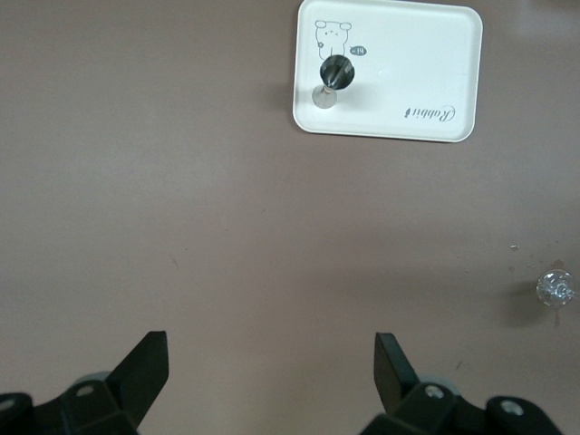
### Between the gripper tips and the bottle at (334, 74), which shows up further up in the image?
The bottle at (334, 74).

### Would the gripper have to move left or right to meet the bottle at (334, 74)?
Right.

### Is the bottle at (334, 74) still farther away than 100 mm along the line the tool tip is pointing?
Yep.

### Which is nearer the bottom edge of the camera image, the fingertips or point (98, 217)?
The fingertips.

